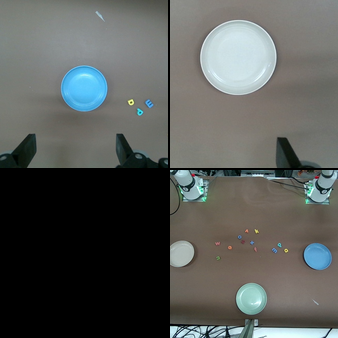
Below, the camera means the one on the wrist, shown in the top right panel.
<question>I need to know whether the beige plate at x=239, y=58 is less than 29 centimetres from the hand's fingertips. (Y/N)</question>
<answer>N</answer>
